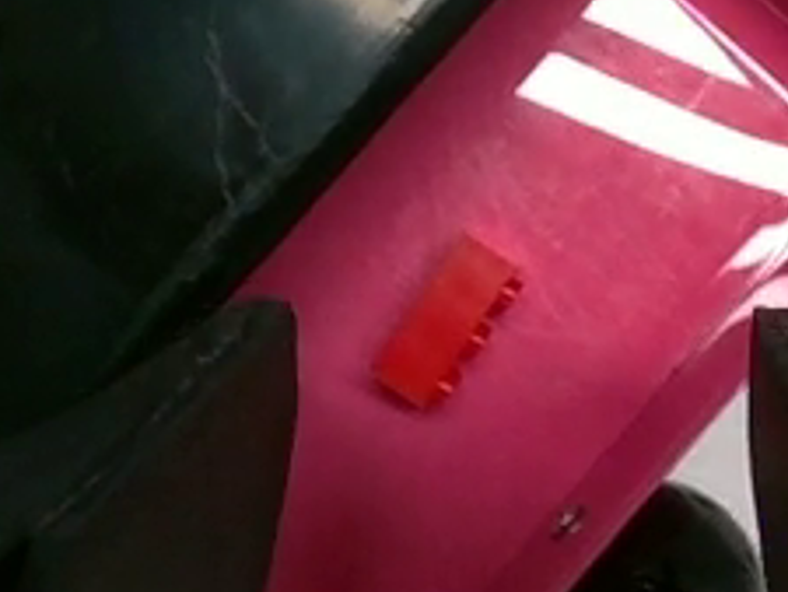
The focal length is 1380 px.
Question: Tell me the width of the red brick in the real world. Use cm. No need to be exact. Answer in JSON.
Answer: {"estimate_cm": 1}

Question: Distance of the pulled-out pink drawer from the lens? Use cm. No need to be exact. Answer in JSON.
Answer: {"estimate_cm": 20}

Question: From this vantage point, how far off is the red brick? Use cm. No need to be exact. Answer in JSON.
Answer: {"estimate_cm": 19}

